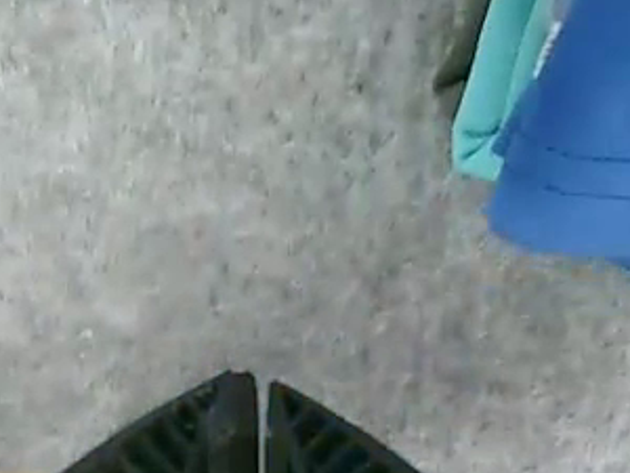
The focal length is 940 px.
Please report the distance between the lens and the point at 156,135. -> The range from the camera to the point at 156,135 is 21.0 centimetres.
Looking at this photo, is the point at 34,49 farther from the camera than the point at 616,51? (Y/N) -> Y
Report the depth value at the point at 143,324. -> The distance from the camera to the point at 143,324 is 22.8 centimetres.
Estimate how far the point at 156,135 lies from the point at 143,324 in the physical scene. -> distance from the point at 143,324 to the point at 156,135 is roughly 4.8 centimetres
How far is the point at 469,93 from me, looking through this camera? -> From the lens, the point at 469,93 is about 18.5 centimetres away.
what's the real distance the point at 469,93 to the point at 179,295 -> The real-world distance between the point at 469,93 and the point at 179,295 is approximately 8.5 centimetres.
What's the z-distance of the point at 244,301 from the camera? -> The range from the camera to the point at 244,301 is 22.5 centimetres.
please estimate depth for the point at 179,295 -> The depth of the point at 179,295 is 22.5 centimetres.
